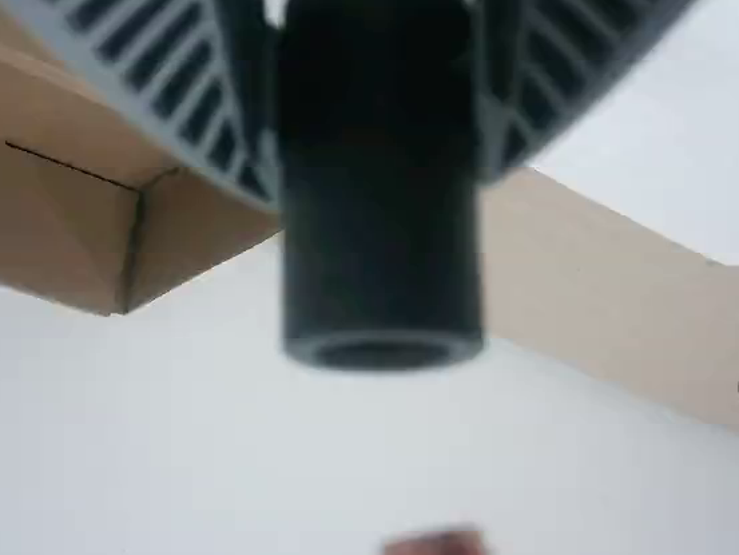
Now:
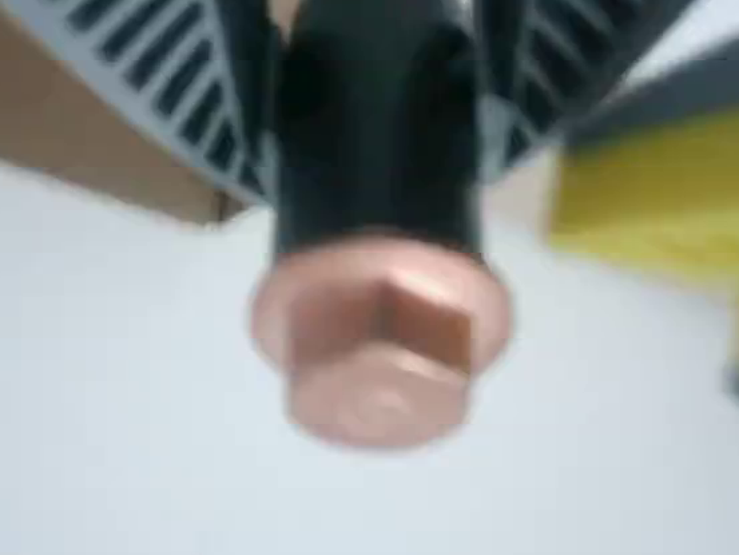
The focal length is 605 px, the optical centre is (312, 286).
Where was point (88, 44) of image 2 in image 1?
on the gripper
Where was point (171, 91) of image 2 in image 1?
on the gripper
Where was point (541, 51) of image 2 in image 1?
on the gripper
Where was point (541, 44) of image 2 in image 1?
on the gripper
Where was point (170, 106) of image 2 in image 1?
on the gripper
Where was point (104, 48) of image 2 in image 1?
on the gripper
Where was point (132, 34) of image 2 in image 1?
on the gripper
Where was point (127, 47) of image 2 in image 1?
on the gripper
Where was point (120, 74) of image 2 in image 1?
on the gripper
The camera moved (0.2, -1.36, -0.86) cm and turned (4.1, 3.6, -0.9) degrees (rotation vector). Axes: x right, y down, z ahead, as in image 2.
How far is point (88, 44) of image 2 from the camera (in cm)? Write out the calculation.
In image 1: it moves with the camera, so can't triangulate
Estimated depth ≈ 8.5 cm
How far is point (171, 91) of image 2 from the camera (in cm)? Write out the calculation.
In image 1: it moves with the camera, so can't triangulate
Estimated depth ≈ 10.3 cm
